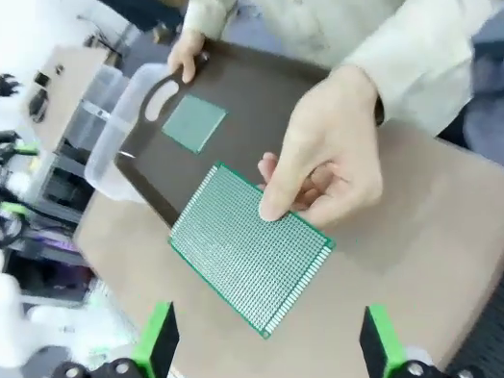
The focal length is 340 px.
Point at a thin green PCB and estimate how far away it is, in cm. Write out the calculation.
Pixel: (196, 118)
Opposite edges: (178, 143), (207, 102)
Span in pixels = √((207 - 178)² + (143 - 102)²) = 50 px
Physical span ≈ 8.0 cm
Depth = focal length · physical span / span in pixels = 340 · 8.0 / 50 = 54.4 cm
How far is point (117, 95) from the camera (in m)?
1.821
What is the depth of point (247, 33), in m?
2.041
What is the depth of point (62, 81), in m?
1.618
